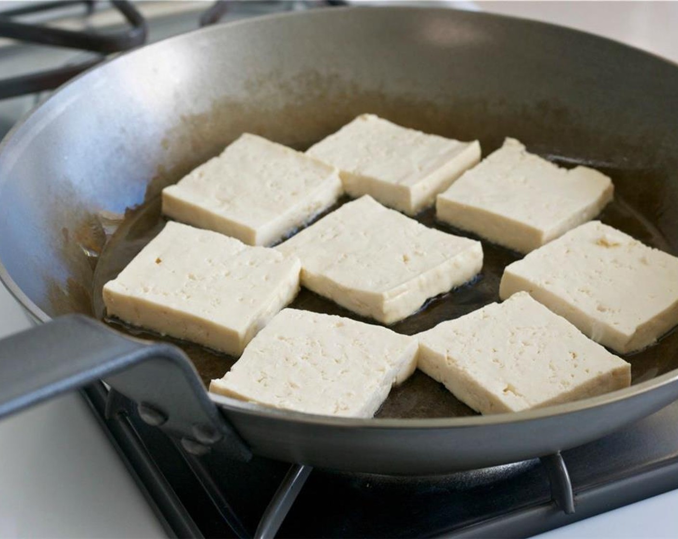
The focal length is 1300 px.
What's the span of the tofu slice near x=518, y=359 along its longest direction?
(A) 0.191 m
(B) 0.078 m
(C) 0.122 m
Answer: B
